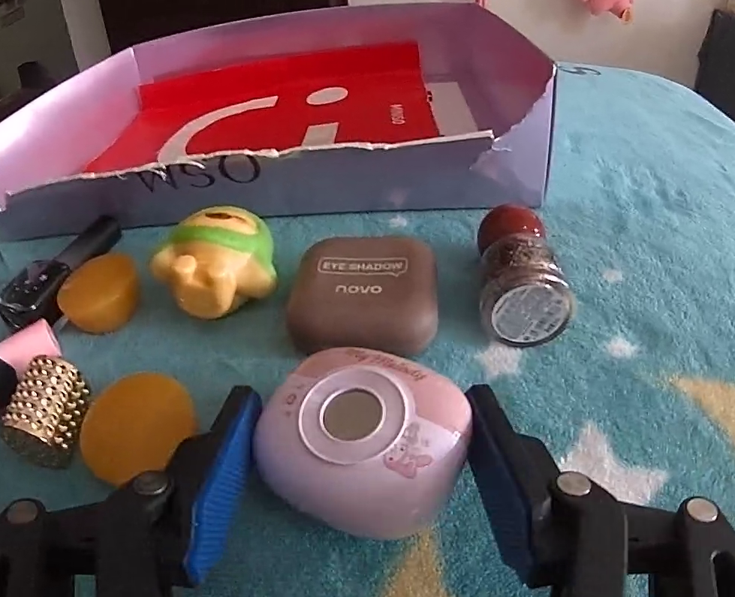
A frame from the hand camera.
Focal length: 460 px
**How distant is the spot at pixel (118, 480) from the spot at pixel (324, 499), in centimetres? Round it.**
6 cm

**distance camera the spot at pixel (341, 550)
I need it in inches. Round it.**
4 in

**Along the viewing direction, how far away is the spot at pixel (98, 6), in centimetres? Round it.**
106 cm

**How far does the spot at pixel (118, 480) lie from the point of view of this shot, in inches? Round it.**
4 in

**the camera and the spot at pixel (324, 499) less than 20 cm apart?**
yes

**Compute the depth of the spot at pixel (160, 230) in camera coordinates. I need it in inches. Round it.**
9 in

